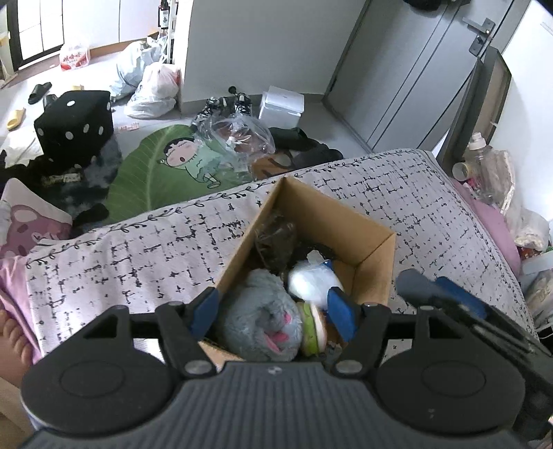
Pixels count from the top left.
The burger toy at (313, 330) has a depth from the camera of 23 centimeters.
The cardboard box at (366, 235) has a depth from the camera of 30 centimeters.
The grey plush at (259, 314) has a depth from the camera of 22 centimeters.
The white soft bag at (311, 281) has a depth from the camera of 25 centimeters.
The spot at (196, 236) has a depth from the camera of 31 centimeters.
